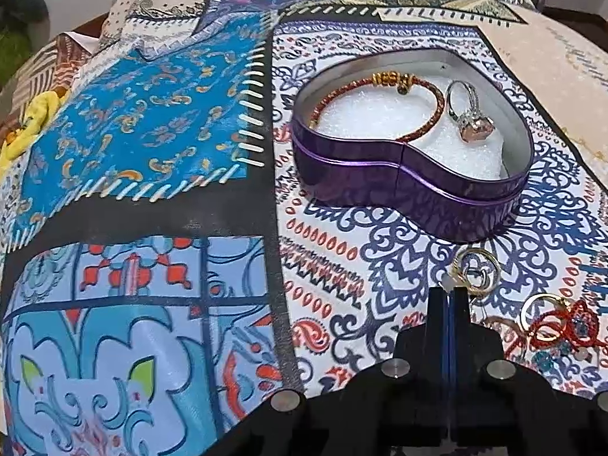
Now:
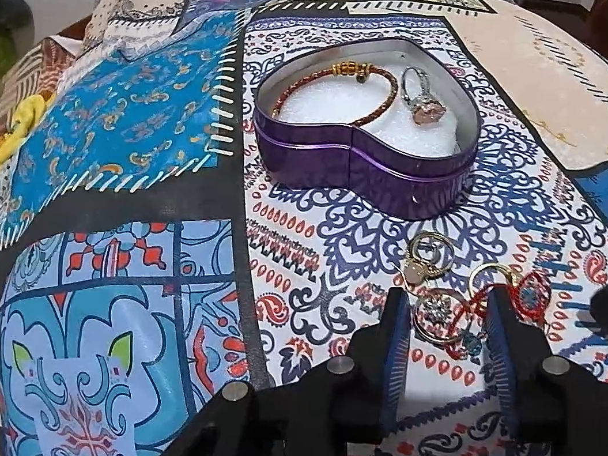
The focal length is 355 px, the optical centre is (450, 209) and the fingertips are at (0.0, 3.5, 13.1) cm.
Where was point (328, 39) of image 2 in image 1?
[361, 46]
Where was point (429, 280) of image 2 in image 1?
[478, 306]
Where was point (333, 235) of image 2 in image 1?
[379, 259]
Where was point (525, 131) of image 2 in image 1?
[566, 149]
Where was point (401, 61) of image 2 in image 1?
[442, 73]
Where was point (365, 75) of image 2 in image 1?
[407, 87]
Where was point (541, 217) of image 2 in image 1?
[588, 240]
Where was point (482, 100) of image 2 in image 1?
[522, 115]
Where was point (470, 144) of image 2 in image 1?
[523, 166]
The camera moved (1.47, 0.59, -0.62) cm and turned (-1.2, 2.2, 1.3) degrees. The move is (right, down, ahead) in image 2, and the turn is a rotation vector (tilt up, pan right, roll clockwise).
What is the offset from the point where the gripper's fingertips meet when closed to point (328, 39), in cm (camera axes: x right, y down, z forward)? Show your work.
In image 1: (361, 46)
Lens distortion: too large to triangulate
Depth by eye ≈ 21.9 cm
Right of the camera ≈ -8.6 cm
Down from the camera ≈ -12.0 cm
From the fingertips = (right, down, depth) - fingertips = (-8.6, -12.0, 21.9) - (0.0, 3.5, 13.1) = (-8.6, -15.5, 8.8) cm
Between the fingers? no
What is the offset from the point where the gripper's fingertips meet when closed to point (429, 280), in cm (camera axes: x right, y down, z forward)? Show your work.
In image 1: (478, 306)
Lens distortion: small
Without the rotation = (478, 306) rotated by (1.2, -2.2, -1.3) degrees = (466, 297)
Shift in x = 466 - 429 = 37 px
Pixels from centre = 466 - 450 = 16 px
Depth = (focal length · move right - pixels from centre · move ahead) / shift = (355 · 1.47 - 16 · (-0.62)) / 37 = (521.85 - (-9.92)) / 37 = 531.77 / 37 = 14.4 cm
Right of the camera = (x - centre x) · depth / focal length = (429 - 450) · 14.4 / 355 = -0.9 cm
Down from the camera = (y - centre y) · depth / focal length = (280 - 209) · 14.4 / 355 = 2.9 cm
From the fingertips = (right, down, depth) - fingertips = (-0.9, 2.9, 14.4) - (0.0, 3.5, 13.1) = (-0.9, -0.6, 1.3) cm
Between the fingers? maybe
